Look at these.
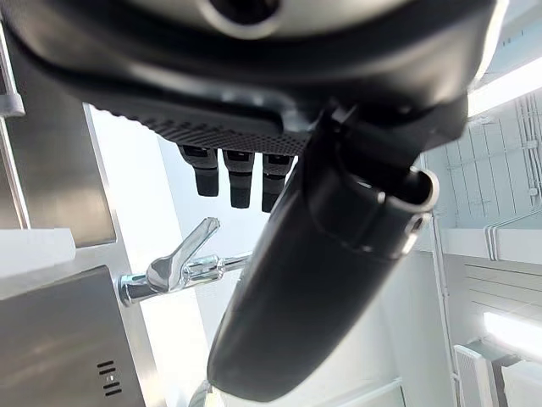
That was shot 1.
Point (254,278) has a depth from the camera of 6.4 cm.
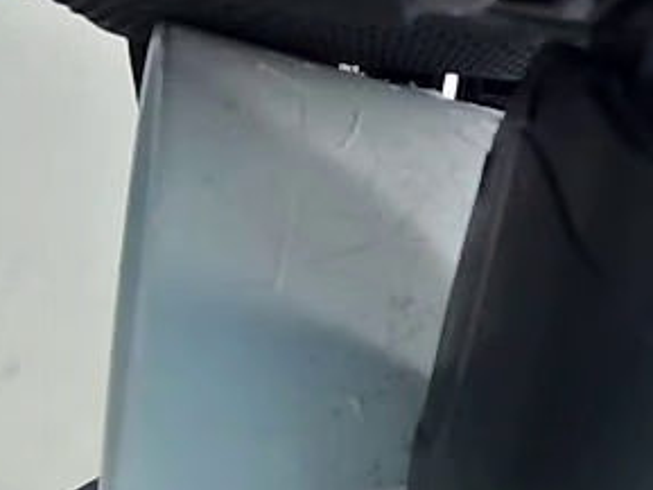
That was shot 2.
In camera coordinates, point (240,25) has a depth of 8.0 cm.
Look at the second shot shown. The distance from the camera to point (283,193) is 8.5 cm.
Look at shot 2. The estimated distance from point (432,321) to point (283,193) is 2.6 cm.
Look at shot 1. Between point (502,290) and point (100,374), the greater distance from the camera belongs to point (502,290).
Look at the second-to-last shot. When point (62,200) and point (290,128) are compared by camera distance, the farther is point (62,200).
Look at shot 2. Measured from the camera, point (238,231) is 8.5 cm away.
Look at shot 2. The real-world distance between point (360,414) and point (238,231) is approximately 2.9 cm.
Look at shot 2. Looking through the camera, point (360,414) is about 9.1 cm away.
